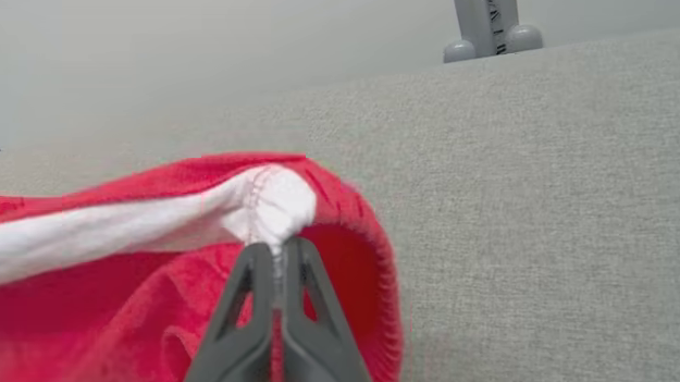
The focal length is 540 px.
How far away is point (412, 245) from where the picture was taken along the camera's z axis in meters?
0.261

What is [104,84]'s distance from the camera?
0.840 metres

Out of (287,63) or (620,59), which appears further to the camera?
(287,63)

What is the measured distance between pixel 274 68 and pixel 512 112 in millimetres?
483

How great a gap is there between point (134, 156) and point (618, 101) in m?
0.354

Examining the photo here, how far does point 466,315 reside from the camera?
225 mm

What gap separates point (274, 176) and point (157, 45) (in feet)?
2.403

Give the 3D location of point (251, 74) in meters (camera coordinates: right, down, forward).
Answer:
(-0.129, -0.170, 0.766)

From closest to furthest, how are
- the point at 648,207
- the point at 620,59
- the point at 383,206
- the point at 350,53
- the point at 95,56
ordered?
the point at 648,207, the point at 383,206, the point at 620,59, the point at 350,53, the point at 95,56

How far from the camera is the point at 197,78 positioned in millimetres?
793

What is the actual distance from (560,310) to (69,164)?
43.6cm

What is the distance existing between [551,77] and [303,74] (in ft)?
1.465

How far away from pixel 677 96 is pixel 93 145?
0.469 meters

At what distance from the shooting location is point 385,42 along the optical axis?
690mm

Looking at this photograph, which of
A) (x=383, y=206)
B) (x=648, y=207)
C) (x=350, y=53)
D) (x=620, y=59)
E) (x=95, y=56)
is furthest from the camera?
(x=95, y=56)

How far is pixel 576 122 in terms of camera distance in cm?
30.2

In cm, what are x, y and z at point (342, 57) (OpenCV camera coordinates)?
(0.2, -17.9, 71.5)

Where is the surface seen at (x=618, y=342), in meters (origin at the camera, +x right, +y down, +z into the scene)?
(0.096, 0.052, 0.201)

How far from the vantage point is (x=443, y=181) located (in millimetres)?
293

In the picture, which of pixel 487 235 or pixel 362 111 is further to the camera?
pixel 362 111

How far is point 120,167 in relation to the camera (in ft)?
1.412

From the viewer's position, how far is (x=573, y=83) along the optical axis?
1.102 ft

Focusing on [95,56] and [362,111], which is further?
[95,56]
